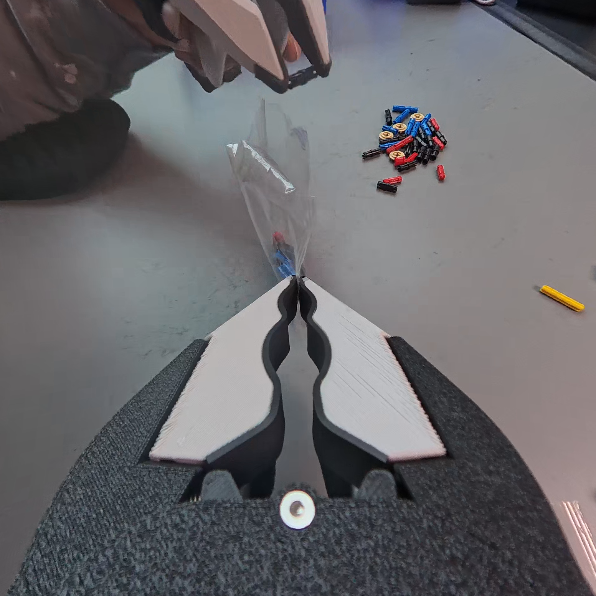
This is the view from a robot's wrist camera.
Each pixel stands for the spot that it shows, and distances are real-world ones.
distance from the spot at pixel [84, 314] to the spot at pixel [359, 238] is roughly 200 mm
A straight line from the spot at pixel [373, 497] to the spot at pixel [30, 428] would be 206 mm long.
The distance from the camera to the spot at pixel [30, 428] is 173 mm.
